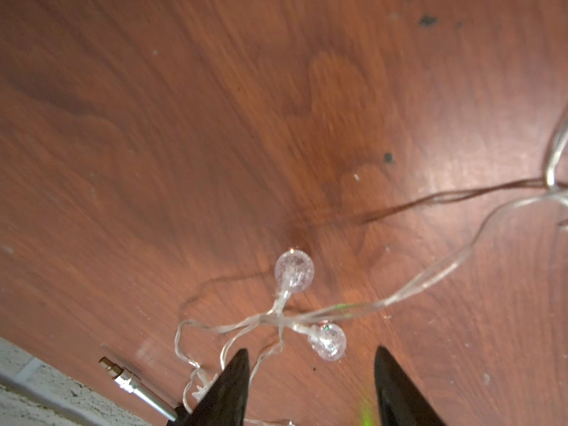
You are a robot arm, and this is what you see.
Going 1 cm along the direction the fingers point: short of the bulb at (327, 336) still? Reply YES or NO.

YES.

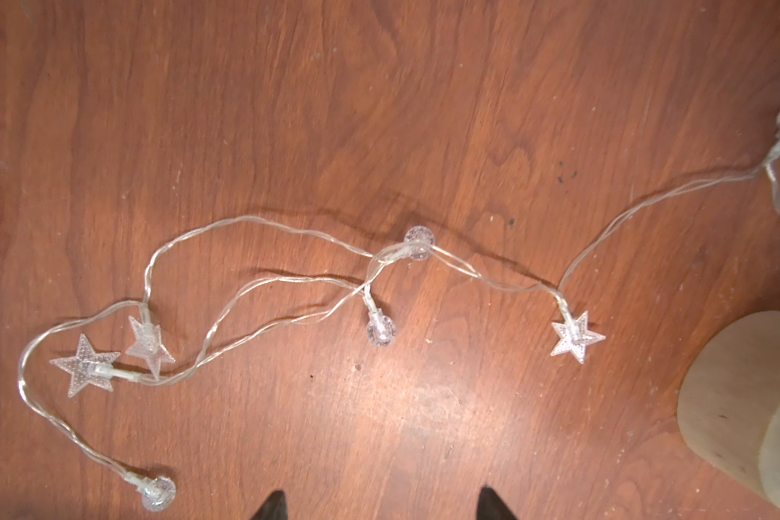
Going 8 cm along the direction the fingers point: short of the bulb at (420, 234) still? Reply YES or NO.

YES.

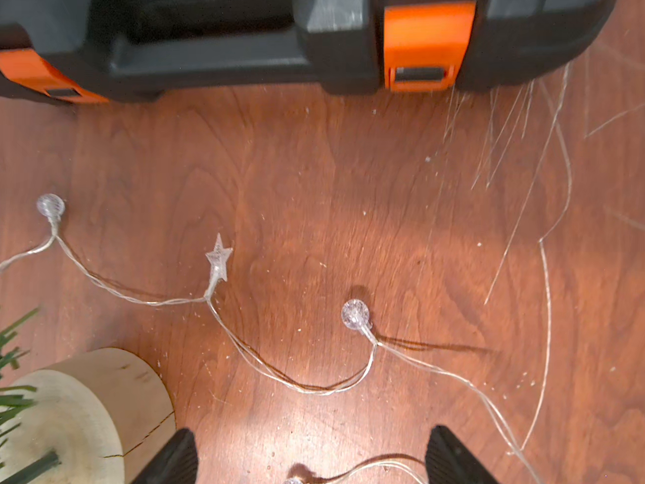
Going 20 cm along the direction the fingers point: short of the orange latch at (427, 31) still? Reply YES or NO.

NO.

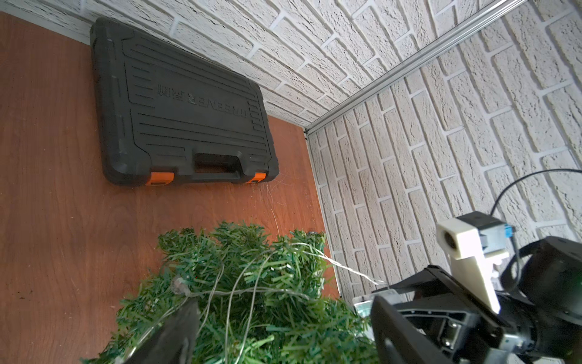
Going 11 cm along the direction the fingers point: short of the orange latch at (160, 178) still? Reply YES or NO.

YES.

